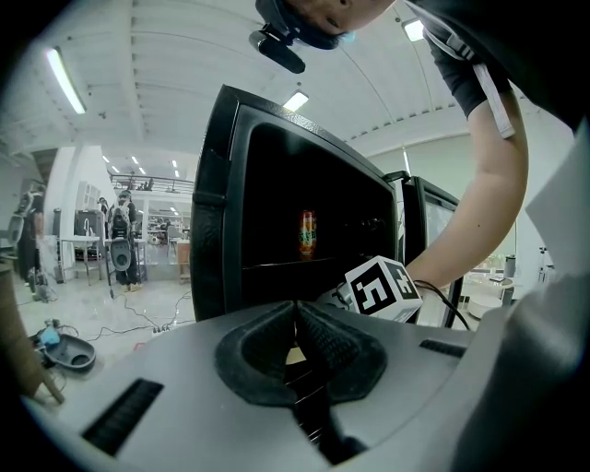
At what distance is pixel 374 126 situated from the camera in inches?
72.65

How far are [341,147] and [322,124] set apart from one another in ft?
8.064

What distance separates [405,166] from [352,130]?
3.559ft

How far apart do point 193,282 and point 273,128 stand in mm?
149

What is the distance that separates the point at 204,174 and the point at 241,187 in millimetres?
29

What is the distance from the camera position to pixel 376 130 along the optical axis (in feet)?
6.023

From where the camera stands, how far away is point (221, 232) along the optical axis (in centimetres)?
9.4

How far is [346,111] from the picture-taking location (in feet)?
5.316

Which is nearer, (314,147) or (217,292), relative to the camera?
(217,292)

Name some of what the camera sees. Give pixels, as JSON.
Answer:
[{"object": "orange drink can", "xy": [307, 232]}]

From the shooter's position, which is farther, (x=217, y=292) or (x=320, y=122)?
(x=320, y=122)

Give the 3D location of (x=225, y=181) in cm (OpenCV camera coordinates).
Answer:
(-5.1, -4.0, 9.2)

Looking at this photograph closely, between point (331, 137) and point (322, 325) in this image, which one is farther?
point (331, 137)

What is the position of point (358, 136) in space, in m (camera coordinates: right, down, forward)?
(1.136, -1.771, 2.067)

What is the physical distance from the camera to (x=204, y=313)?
0.315 ft

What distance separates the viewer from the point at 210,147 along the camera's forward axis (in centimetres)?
8.3

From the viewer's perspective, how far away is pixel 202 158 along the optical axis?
81 mm

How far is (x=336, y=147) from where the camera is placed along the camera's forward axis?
16.3 centimetres
